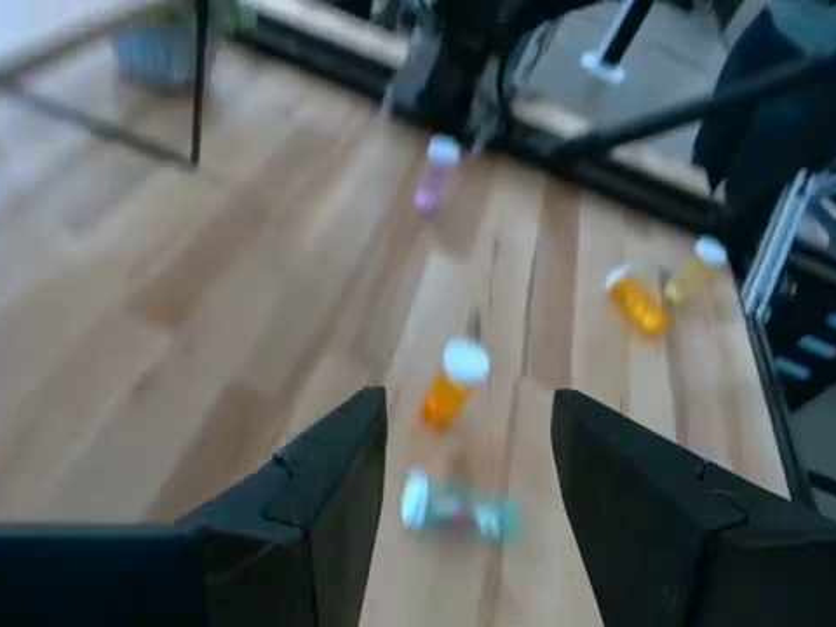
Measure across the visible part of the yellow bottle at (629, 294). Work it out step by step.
Physical size ≈ 6.8 cm
Edge pixels: (609, 273), (663, 330)
Size in pixels = √((663 − 609)² + (330 − 273)²) = 79 px
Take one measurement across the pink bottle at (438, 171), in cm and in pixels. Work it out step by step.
Physical size ≈ 7.1 cm
Edge pixels: (426, 215), (449, 136)
Size in pixels = √((449 − 426)² + (215 − 136)²) = 82 px
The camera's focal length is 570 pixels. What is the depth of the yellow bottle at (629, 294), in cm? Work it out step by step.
Distance = focal length × physical size / size in pixels = 570 × 6.8 / 79 = 49.1 cm
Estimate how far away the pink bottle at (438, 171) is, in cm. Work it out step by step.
Distance = focal length × physical size / size in pixels = 570 × 7.1 / 82 = 49.4 cm
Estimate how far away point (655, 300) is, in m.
0.528
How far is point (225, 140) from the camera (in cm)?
49.2
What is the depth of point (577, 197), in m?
0.612
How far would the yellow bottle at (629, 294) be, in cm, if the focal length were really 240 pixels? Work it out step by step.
Distance = focal length × physical size / size in pixels = 240 × 6.8 / 79 = 20.7 cm
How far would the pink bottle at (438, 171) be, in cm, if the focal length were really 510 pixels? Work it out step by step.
Distance = focal length × physical size / size in pixels = 510 × 7.1 / 82 = 44.2 cm
